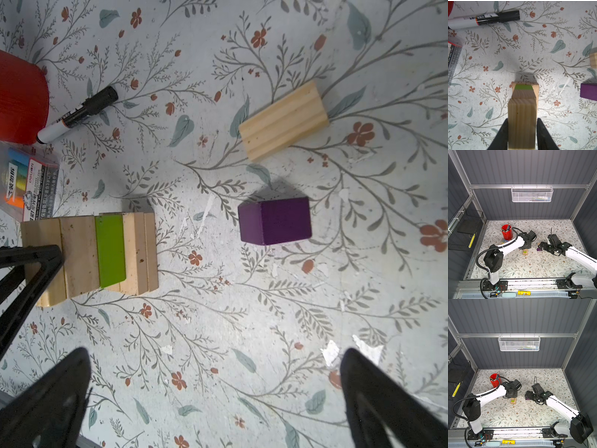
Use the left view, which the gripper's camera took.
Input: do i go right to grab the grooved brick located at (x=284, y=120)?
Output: yes
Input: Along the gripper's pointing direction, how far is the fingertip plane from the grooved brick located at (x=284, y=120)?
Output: around 12.9 centimeters
